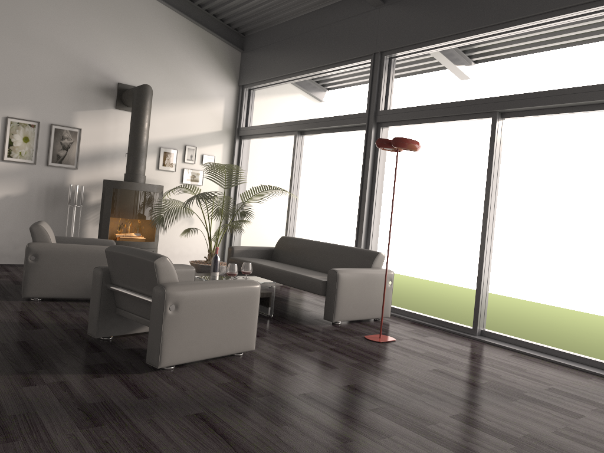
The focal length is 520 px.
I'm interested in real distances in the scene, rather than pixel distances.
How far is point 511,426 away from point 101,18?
7.22 meters

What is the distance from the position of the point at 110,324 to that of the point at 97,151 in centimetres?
435

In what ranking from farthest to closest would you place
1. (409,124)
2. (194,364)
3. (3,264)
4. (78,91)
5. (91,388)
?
(78,91), (3,264), (409,124), (194,364), (91,388)

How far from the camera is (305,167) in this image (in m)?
9.89

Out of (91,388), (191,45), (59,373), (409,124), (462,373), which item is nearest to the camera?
(91,388)

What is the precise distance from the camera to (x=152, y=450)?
225 cm

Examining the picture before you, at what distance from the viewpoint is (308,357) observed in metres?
3.88

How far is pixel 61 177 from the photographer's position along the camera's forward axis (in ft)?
23.7

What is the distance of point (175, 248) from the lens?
8.34m

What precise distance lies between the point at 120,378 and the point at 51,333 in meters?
1.13

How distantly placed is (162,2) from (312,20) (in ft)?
7.85

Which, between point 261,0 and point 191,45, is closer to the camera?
point 261,0

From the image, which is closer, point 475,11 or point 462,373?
point 462,373

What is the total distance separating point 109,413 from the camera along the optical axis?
258 centimetres

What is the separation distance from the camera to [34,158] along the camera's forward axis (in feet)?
23.0

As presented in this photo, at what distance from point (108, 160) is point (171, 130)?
111cm

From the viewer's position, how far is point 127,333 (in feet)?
12.9

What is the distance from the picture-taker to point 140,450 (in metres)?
2.23

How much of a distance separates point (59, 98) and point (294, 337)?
499 centimetres

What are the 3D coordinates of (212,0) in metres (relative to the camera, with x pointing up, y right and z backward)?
(3.16, -1.38, -8.03)

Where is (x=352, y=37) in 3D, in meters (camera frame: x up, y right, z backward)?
(2.17, 0.65, -6.71)

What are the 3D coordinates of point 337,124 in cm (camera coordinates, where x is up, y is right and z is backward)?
(108, 47, -687)

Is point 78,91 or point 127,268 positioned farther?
point 78,91
